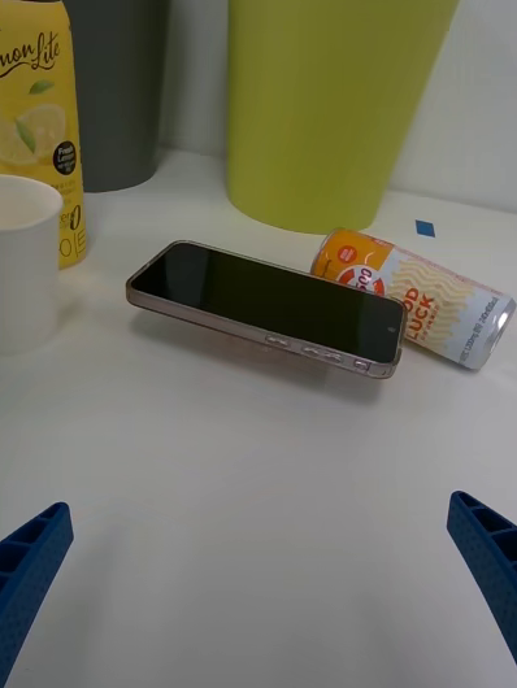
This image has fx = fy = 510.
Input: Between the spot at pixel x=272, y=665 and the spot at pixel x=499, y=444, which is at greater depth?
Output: spot at pixel x=499, y=444
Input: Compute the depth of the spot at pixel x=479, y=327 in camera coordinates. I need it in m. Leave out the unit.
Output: 0.313
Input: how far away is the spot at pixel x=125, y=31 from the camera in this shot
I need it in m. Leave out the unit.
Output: 0.424
